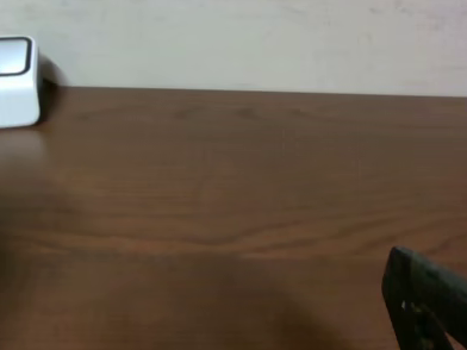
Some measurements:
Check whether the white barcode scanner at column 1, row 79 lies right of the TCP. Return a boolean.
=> False
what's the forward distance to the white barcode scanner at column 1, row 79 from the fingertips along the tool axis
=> 386 mm.
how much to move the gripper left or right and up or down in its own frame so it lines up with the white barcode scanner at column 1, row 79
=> 223 mm left / 52 mm down.
